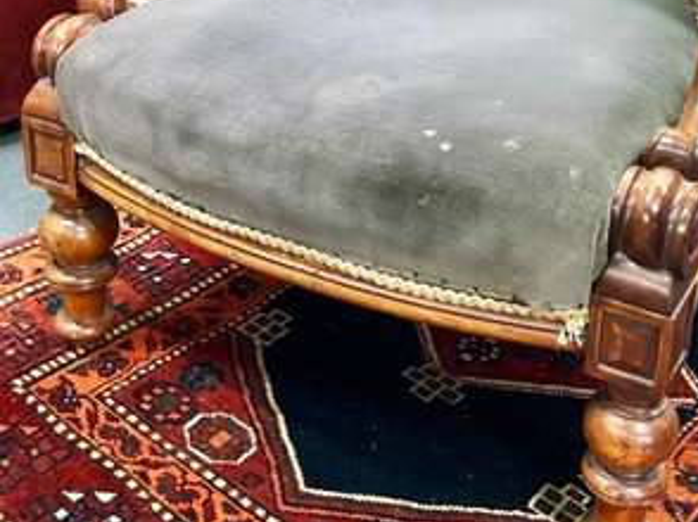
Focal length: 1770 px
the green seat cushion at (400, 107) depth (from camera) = 1.75 m
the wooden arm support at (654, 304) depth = 1.69 m
